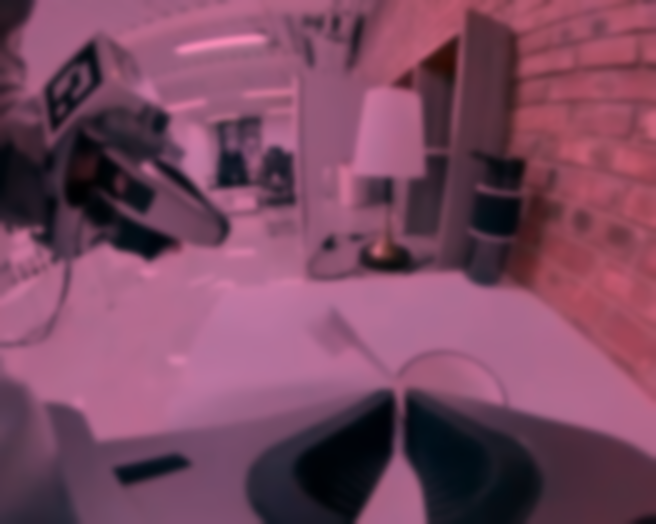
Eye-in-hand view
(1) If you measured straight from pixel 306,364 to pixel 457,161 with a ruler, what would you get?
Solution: Straight line: 18.7in.
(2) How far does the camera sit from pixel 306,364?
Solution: Roughly 11.1in.
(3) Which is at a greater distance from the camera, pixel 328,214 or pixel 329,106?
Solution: That's pixel 329,106.
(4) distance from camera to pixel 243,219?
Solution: That's 159.6in.
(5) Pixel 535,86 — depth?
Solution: Looks like 10.9in.
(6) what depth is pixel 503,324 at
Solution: That's 11.2in.
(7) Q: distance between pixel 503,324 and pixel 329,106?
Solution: 63.2in
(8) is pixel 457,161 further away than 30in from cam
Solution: no
